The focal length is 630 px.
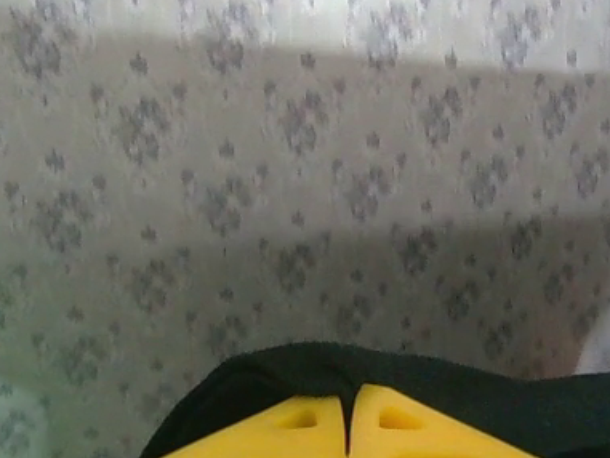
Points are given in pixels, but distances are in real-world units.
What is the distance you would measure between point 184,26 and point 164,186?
0.117 meters

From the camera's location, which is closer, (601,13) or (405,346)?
(601,13)

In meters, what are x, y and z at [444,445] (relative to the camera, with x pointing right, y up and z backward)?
(0.016, -0.025, -0.073)

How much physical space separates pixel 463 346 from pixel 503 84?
0.283 m

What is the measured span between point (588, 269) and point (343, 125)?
0.343 meters

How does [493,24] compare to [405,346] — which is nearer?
[493,24]

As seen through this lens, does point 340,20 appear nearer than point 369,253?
Yes

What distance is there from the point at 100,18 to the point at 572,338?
0.591 m

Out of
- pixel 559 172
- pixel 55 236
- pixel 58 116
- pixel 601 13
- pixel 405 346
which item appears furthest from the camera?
pixel 405 346

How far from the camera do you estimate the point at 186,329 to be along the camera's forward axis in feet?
1.745

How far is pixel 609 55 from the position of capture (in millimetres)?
516

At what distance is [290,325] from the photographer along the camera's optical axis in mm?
564

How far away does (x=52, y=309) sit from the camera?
48.4 centimetres

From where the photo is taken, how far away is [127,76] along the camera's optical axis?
1.343ft

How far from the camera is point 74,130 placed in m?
0.418

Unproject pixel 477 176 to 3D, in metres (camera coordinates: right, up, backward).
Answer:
(0.151, 0.046, -0.542)

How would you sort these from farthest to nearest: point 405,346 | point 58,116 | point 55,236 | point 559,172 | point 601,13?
point 405,346, point 559,172, point 601,13, point 55,236, point 58,116

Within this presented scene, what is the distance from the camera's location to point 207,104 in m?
0.436

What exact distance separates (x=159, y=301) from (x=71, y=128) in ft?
0.521

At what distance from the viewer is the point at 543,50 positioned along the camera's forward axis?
49.4 centimetres

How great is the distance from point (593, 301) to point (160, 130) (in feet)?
1.657

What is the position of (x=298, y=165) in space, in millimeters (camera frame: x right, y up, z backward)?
(-5, 49, -483)

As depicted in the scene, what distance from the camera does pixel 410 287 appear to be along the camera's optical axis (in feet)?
1.917
